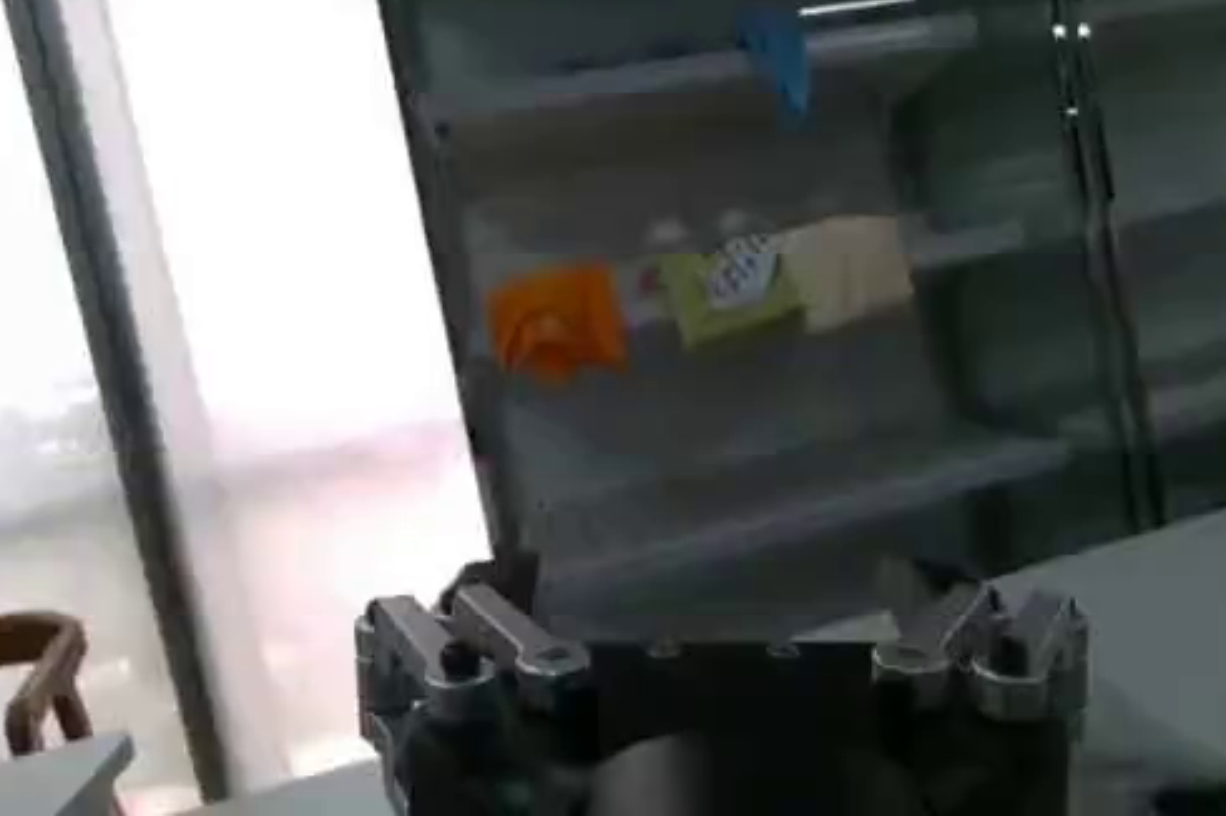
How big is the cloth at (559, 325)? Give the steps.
Physical span ≈ 18.4 cm
Opposite edges: (492, 343), (618, 310)
Span in the image = √((618 - 492)² + (343 - 310)²) = 130 px
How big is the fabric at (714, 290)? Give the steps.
Physical span ≈ 17.8 cm
Opposite edges: (669, 304), (782, 270)
Span in the image = √((782 - 669)² + (304 - 270)²) = 118 px
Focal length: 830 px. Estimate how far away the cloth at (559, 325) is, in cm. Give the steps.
Distance = focal length × physical span / span in the image = 830 × 18.4 / 130 = 117.5 cm
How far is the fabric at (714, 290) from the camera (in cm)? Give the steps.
Distance = focal length × physical span / span in the image = 830 × 17.8 / 118 = 125.2 cm
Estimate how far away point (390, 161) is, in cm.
166.7
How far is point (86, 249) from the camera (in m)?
1.61
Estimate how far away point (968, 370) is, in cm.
161.7
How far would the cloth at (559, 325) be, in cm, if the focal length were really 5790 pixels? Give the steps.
Distance = focal length × physical span / span in the image = 5790 × 18.4 / 130 = 819.5 cm
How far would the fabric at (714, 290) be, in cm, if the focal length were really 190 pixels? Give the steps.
Distance = focal length × physical span / span in the image = 190 × 17.8 / 118 = 28.7 cm
